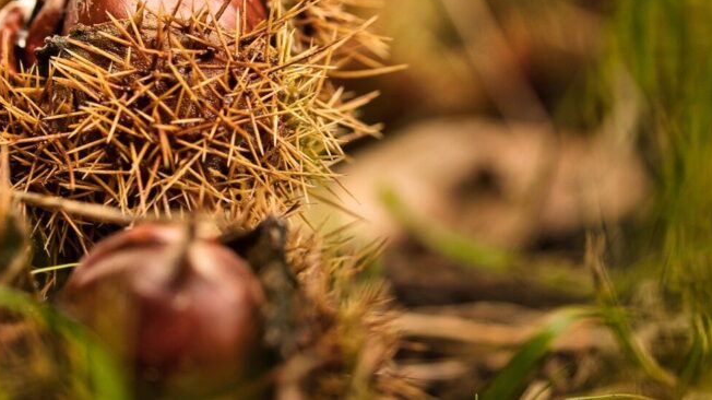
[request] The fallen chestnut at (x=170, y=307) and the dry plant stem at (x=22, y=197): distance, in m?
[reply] 0.04
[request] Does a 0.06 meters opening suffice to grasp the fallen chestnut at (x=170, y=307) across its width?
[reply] Yep
